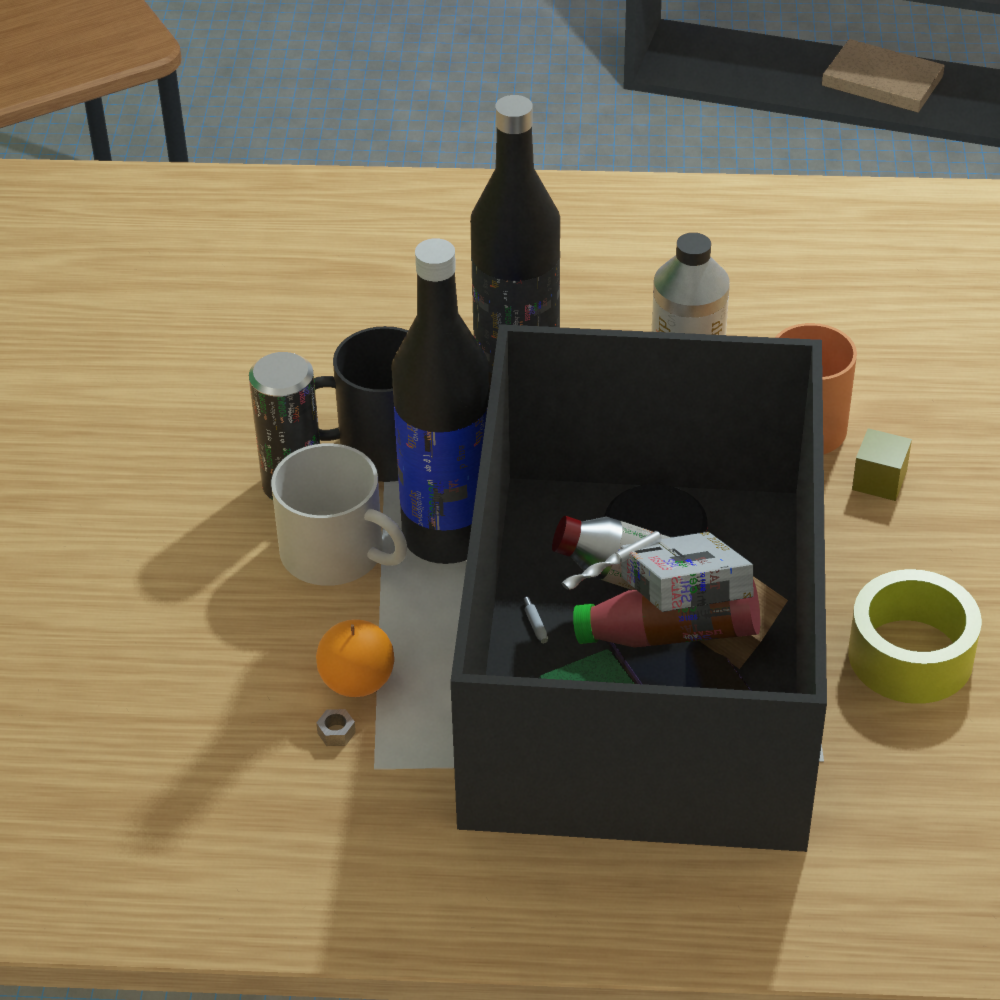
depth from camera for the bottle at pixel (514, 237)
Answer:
Approximately 1.91m
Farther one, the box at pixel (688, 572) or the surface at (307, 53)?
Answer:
The surface at (307, 53)
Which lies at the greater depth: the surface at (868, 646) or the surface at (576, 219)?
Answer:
The surface at (576, 219)
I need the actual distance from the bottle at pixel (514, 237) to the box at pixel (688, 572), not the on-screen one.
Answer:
Approximately 0.37m
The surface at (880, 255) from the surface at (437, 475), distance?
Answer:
Approximately 0.58m
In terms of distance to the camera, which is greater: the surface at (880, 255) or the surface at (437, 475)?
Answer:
The surface at (880, 255)
